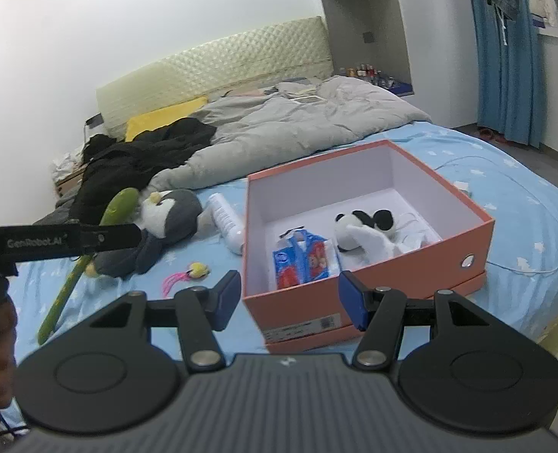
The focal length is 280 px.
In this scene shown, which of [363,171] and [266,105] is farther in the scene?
[266,105]

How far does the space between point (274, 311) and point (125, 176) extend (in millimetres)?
689

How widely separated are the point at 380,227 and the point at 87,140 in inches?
91.41

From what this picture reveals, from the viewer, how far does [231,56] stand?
5.723 feet

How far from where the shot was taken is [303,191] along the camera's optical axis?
592 millimetres

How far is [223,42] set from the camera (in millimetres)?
1684

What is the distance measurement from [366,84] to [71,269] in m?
1.40

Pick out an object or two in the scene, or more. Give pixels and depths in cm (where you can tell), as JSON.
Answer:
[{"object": "rumpled grey duvet", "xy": [285, 126], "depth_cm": 84.2}, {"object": "blue tissue pack", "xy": [304, 261], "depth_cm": 37.6}, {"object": "panda plush", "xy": [365, 223]}, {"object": "small pink-and-yellow toy", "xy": [188, 274], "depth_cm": 53.9}, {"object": "grey penguin plush", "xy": [163, 217], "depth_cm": 58.7}, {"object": "white bottle", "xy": [228, 217], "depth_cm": 57.8}]

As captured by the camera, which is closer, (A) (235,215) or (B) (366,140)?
(A) (235,215)

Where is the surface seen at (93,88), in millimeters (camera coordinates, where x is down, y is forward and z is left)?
(-1066, 1713, 1504)

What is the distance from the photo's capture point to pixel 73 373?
0.144ft

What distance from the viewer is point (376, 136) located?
33.13 inches

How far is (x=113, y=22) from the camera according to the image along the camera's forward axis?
1.47 m

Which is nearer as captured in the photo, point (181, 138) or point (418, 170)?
point (418, 170)

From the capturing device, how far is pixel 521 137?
1473 millimetres

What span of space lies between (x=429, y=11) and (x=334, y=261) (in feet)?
6.59

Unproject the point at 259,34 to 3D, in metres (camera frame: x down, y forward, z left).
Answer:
(-1.362, 1.683, 0.150)

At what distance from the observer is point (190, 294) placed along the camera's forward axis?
9.0 centimetres
